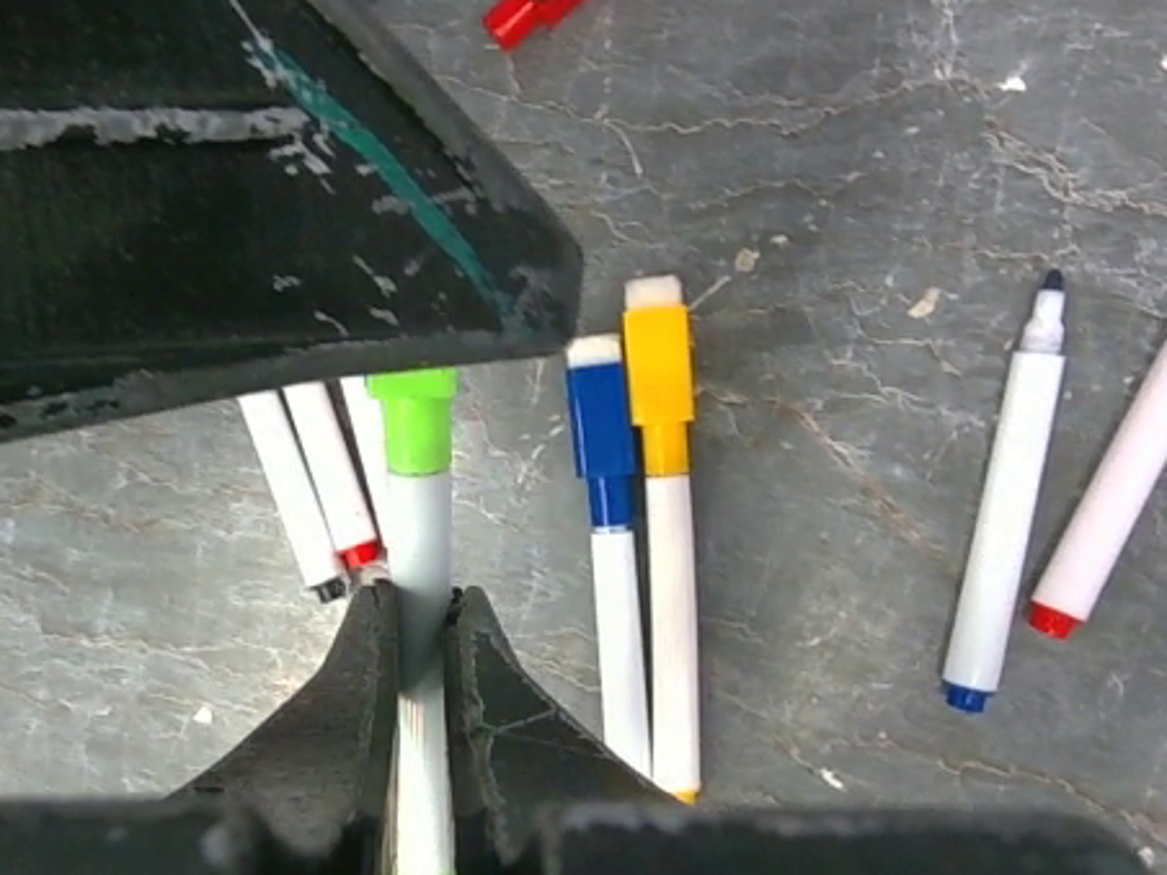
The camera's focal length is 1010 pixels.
Query: The red cap at x=1049, y=620 from the blue cap at x=597, y=385, distance (cm)?
Result: 9.8cm.
Query: please estimate depth for the red cap at x=1049, y=620
(in cm)
Result: 19.2cm.
Query: How long is the yellow cap at x=654, y=303 in reality (cm)?
Result: 4.0cm.
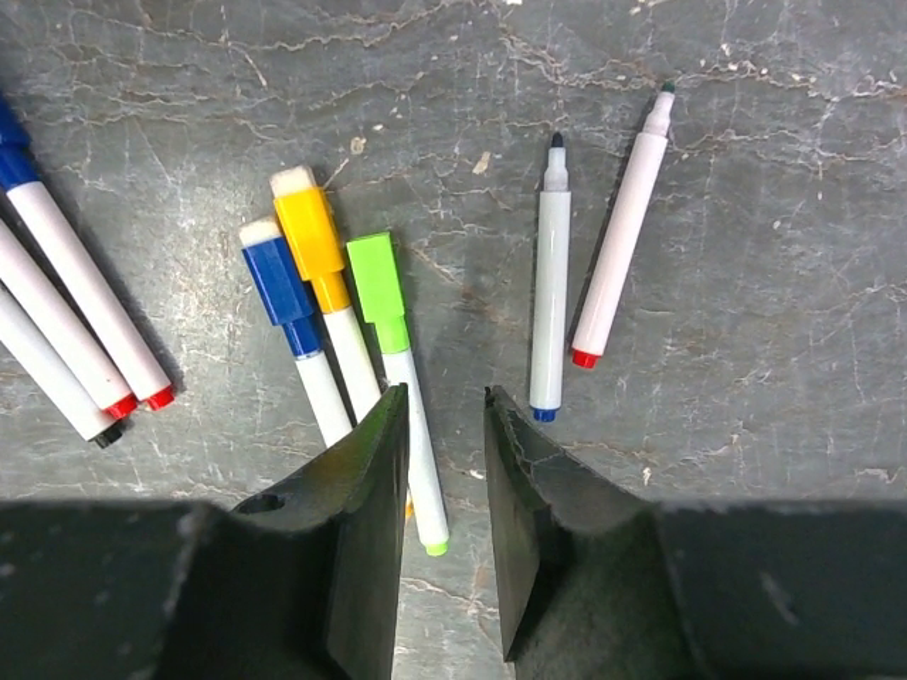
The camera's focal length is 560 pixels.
Query: The green cap at x=373, y=265 from the white pen at x=649, y=145, distance (cm)?
Result: 8.7cm.
Query: please estimate depth for the green cap at x=373, y=265
(in cm)
Result: 15.6cm.
Query: How long is the green cap at x=373, y=265 in reality (cm)?
Result: 3.5cm.
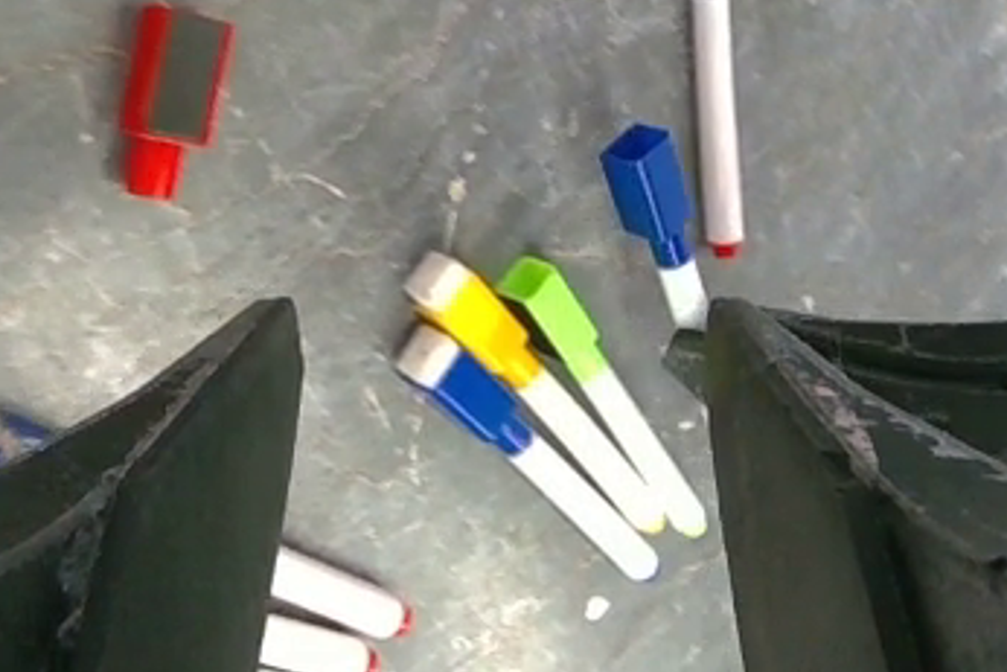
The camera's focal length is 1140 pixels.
Query: The white pen at x=714, y=71 from the small blue pen cap at x=644, y=158, distance (cm)?
Result: 5.8cm.
Query: please estimate depth for the white pen at x=714, y=71
(in cm)
Result: 29.3cm.
Query: How long is the small blue pen cap at x=644, y=158 in reality (cm)?
Result: 3.5cm.
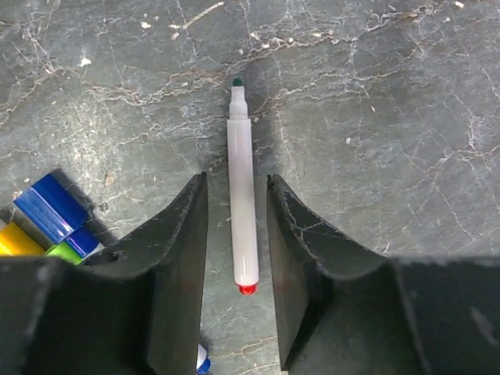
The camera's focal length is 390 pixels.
Query: The red cap at x=245, y=288 from the white pen at x=238, y=124, distance (cm)?
Result: 6.9cm.
Query: please estimate depth for the white pen at x=238, y=124
(in cm)
Result: 14.8cm.
